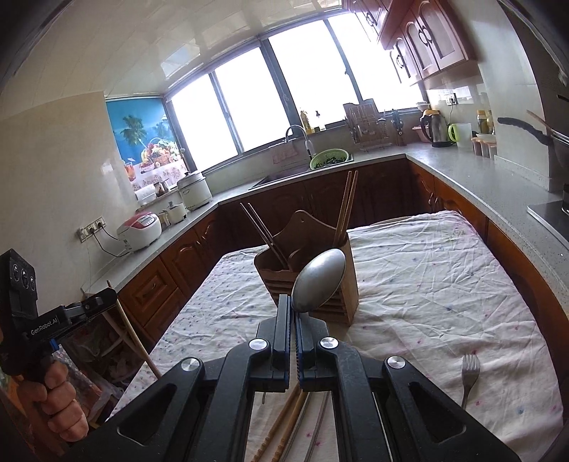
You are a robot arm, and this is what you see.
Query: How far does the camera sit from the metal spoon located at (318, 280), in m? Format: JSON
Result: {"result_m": 0.107}
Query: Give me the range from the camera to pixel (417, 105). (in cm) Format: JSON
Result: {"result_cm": 140.1}
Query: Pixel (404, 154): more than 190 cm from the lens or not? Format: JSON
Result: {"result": false}
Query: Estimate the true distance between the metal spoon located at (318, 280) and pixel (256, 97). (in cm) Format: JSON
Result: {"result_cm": 234.3}
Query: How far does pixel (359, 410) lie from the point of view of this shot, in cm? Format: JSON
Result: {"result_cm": 4.6}
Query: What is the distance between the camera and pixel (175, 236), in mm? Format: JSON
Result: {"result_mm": 1249}
